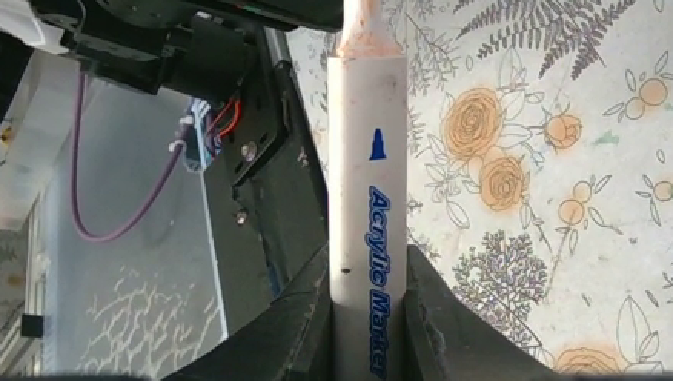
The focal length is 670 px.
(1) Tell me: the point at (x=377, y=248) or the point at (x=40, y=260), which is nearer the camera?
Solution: the point at (x=377, y=248)
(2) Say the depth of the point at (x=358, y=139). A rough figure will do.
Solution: It's roughly 101 mm from the lens.
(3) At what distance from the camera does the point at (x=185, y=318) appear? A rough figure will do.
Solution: Approximately 539 mm.
